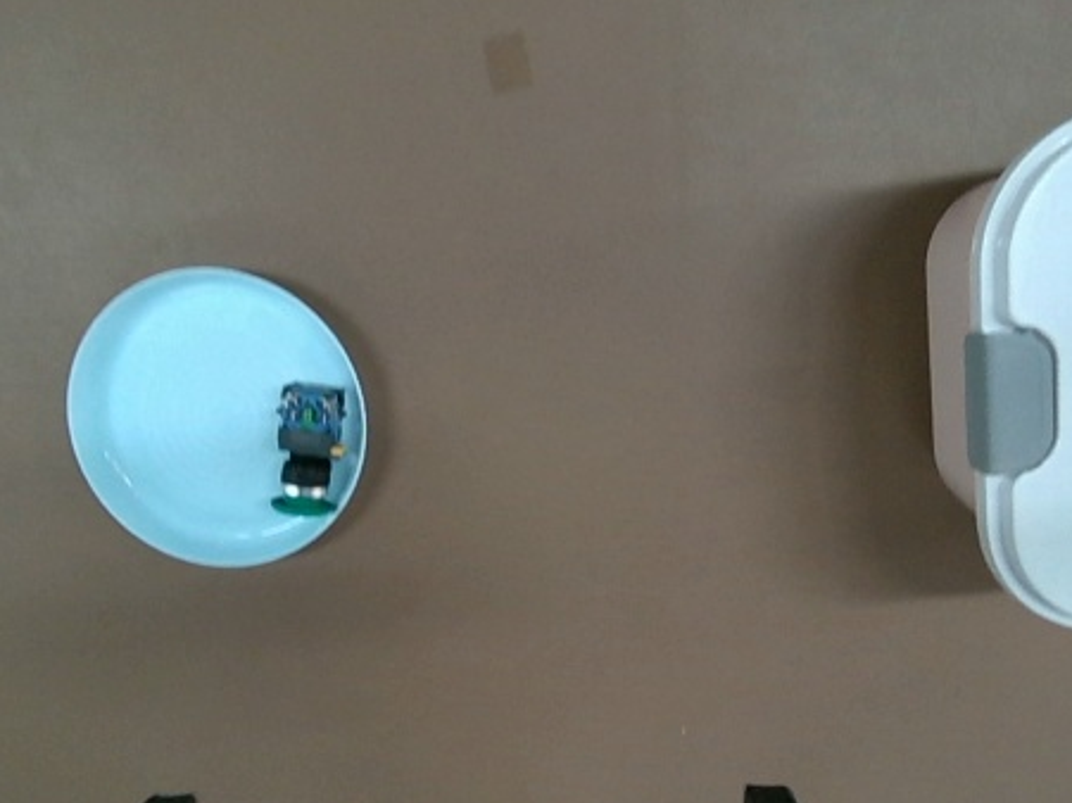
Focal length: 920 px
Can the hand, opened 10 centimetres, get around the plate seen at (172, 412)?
No.

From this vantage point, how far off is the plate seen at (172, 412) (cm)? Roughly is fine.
Estimated at 58 centimetres.

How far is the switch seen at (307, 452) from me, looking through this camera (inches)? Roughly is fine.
The switch seen at (307, 452) sits about 22 inches away.

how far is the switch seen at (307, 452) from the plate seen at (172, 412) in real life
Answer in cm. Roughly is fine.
roughly 10 centimetres

